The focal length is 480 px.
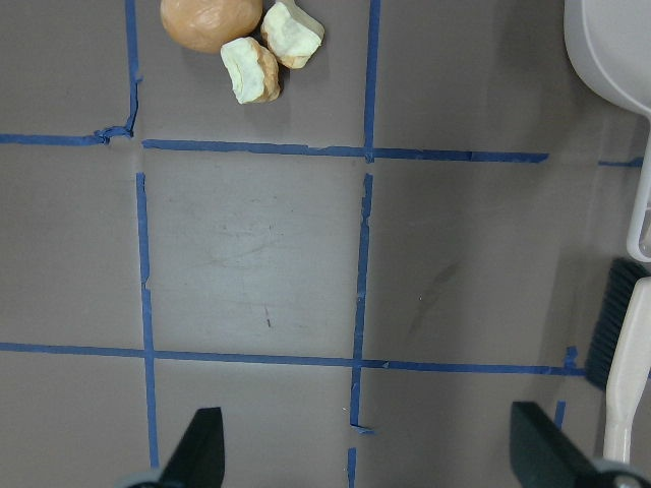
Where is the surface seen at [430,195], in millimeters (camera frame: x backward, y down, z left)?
(-502, -51, -102)

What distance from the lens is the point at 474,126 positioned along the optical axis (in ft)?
1.576

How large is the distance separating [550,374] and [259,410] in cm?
35.0

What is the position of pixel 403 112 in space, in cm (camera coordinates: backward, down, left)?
(-47.7, -13.2, -7.0)

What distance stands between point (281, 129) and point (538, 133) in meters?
0.261

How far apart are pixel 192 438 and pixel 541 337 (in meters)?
0.514

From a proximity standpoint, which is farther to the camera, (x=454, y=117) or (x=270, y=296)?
(x=270, y=296)

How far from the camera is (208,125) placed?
48.5 cm

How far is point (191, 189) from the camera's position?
504mm

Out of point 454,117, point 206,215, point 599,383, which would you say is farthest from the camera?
point 599,383

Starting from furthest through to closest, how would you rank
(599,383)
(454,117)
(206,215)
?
(599,383) → (206,215) → (454,117)

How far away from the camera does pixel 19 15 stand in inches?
17.92

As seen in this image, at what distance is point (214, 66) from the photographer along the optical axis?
468mm

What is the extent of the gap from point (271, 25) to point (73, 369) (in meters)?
0.453

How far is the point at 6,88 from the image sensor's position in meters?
0.476

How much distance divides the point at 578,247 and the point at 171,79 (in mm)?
461

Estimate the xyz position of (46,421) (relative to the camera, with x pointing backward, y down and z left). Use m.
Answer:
(-0.590, 0.221, 0.359)

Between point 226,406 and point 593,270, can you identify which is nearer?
point 593,270

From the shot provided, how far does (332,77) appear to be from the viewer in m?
0.469

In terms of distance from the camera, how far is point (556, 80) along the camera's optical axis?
46.5cm

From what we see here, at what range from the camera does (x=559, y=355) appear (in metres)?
0.556

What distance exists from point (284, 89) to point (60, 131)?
0.236 meters
